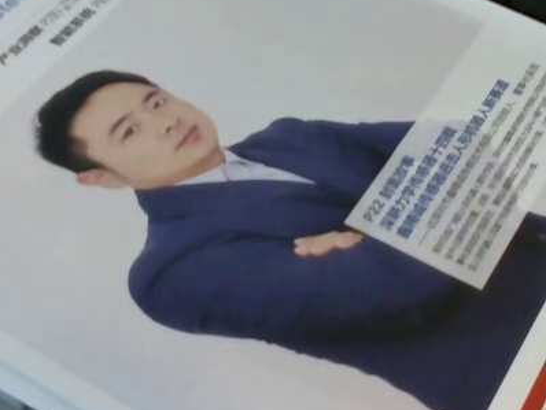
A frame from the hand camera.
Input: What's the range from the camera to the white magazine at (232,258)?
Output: 27.2 cm
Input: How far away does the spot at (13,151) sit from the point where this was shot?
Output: 30.0 cm
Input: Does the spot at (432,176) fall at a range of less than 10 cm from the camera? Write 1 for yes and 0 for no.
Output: 0
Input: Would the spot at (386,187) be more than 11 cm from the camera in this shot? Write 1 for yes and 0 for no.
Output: 1
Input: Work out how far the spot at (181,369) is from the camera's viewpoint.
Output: 25.1 cm
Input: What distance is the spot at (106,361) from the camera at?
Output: 25.3 cm
